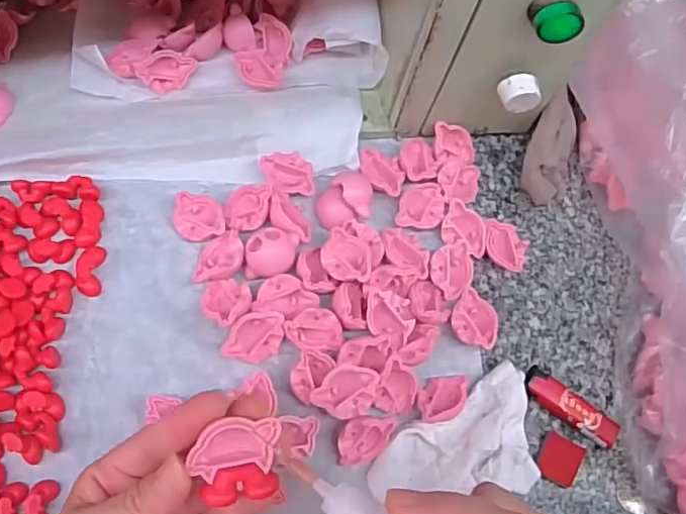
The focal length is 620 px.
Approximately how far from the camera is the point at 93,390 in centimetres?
32.9

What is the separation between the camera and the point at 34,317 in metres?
0.327

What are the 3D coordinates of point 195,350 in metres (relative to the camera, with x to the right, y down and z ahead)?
(-0.084, 0.053, 0.344)

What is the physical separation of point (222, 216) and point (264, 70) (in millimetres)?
103

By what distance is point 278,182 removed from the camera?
0.384 m

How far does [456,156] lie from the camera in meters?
0.413

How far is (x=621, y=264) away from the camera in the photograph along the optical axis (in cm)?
41.9

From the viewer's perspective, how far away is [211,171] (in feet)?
1.256

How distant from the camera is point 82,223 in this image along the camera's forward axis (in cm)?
35.6

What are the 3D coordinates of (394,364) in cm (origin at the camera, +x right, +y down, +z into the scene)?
(2.9, 5.9, 34.3)

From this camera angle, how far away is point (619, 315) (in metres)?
0.404

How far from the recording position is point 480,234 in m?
0.391

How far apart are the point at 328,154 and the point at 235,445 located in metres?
0.219

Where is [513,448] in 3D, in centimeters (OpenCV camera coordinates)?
(10.4, 11.0, 34.8)
